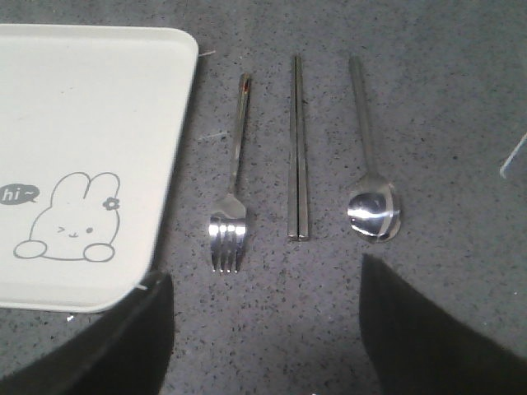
fingertip-to-spoon lateral offset: right: 75 mm
forward gap from the fingertips along the approach axis to the fork: 152 mm
the fork L/R of the gripper: left
